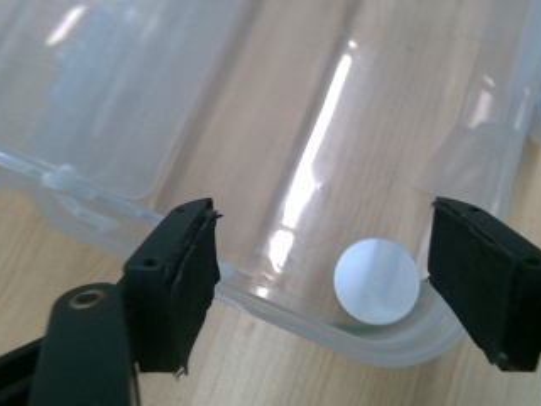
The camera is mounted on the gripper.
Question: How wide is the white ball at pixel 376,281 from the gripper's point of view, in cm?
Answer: about 5.0 cm

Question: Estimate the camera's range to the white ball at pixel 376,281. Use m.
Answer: about 0.220 m

